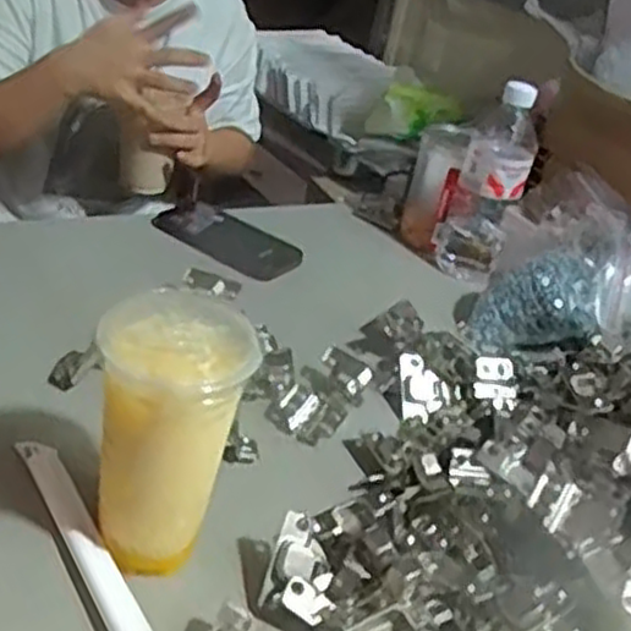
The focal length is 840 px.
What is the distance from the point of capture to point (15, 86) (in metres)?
0.882

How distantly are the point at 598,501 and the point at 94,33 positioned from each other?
2.131ft

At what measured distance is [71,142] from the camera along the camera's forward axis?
1.019 meters

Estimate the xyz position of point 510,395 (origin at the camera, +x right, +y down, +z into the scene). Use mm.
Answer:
(158, 62, 727)

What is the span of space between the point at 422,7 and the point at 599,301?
0.885 metres

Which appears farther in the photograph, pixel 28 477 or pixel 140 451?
pixel 28 477

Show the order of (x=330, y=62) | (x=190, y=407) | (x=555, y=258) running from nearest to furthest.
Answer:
(x=190, y=407), (x=555, y=258), (x=330, y=62)

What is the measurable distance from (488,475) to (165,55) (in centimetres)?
53.8

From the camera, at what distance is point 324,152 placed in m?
1.499

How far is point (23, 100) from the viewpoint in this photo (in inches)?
35.40

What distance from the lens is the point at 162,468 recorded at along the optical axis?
0.482 metres

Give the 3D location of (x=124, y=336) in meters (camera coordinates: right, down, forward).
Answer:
(-0.107, 0.012, 0.467)

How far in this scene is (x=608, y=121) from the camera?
3.054 ft

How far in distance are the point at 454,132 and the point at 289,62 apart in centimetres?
57.4

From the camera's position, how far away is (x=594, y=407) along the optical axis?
1.948ft

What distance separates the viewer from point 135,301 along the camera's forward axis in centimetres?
49.0

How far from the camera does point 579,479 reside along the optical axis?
22.11 inches

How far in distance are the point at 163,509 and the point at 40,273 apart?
449mm

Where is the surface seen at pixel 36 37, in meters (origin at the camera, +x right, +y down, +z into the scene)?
(-0.335, -0.332, 0.945)

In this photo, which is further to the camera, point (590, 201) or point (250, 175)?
point (250, 175)

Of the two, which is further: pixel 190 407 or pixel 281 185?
pixel 281 185

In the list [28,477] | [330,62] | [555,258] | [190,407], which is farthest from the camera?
[330,62]

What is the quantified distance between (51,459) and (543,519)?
32.1 cm
